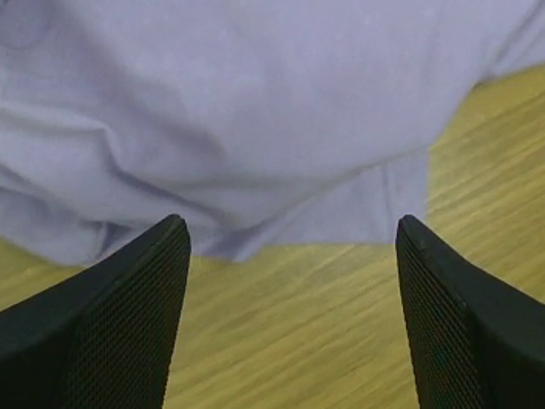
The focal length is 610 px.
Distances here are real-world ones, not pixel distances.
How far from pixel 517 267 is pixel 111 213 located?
8.07 inches

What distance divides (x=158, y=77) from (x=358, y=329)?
0.151 m

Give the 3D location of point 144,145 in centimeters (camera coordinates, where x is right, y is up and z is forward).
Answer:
(-4.8, 2.3, 23.2)

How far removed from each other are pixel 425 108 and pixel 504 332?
0.652ft

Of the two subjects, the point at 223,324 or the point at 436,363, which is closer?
the point at 436,363

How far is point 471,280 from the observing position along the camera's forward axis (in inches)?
3.93

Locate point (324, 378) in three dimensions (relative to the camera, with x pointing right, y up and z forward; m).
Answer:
(0.025, -0.081, 0.288)

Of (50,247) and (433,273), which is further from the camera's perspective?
(50,247)

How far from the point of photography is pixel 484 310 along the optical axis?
0.283ft

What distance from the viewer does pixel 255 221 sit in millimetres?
262

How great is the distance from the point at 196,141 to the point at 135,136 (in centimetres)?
2.4

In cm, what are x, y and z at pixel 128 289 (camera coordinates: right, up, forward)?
(-2.4, -1.4, 10.6)

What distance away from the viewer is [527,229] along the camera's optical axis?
31.0cm

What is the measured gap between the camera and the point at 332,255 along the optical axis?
0.283 metres

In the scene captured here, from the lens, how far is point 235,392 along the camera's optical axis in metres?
0.277

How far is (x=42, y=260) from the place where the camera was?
0.818ft

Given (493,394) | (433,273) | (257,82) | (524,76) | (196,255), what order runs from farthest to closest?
(524,76), (196,255), (257,82), (433,273), (493,394)

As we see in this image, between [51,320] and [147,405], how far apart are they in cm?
3.8

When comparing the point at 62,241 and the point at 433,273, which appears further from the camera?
the point at 62,241

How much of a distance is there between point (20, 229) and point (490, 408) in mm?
211

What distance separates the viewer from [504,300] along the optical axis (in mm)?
91

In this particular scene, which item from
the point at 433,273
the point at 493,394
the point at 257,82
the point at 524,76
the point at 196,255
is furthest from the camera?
the point at 524,76

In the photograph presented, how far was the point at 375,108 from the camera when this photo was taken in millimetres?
252
